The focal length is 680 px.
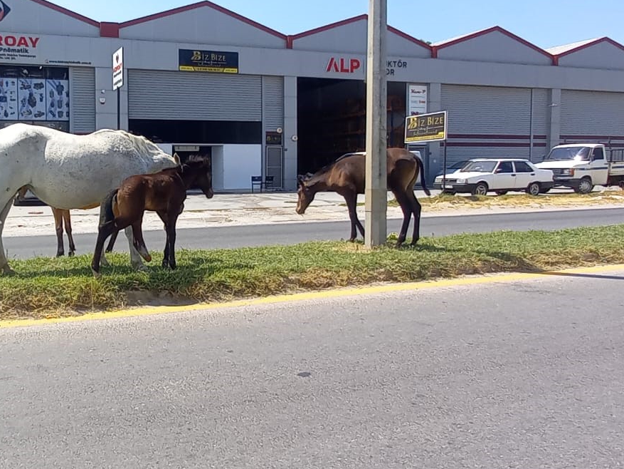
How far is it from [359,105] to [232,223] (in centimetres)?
2570

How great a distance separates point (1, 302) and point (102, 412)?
256cm

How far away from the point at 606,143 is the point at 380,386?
4517 centimetres

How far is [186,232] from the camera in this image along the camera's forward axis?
1496 centimetres

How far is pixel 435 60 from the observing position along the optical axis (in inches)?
1565

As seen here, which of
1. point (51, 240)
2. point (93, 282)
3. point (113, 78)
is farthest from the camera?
point (113, 78)

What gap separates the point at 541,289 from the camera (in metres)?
8.11

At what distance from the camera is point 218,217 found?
1928cm

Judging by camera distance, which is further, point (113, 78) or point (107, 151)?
point (113, 78)

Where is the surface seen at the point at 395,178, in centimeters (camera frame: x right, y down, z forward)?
(113, -81, 1042)

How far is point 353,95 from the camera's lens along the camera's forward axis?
139ft

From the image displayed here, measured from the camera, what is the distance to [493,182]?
1171 inches

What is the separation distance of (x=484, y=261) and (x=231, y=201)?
17.6 metres

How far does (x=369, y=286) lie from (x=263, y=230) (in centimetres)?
763

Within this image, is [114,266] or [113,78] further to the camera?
[113,78]

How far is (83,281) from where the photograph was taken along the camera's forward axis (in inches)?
251

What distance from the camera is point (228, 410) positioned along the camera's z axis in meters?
3.93

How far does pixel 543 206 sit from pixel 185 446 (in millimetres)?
23311

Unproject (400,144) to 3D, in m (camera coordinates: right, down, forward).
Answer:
(4.70, -5.10, 40.63)

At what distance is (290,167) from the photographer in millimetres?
36186

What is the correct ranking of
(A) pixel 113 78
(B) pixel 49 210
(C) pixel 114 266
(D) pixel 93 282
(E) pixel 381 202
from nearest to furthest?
(D) pixel 93 282
(C) pixel 114 266
(E) pixel 381 202
(B) pixel 49 210
(A) pixel 113 78

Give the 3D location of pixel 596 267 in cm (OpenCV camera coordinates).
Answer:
(346, 41, 969)
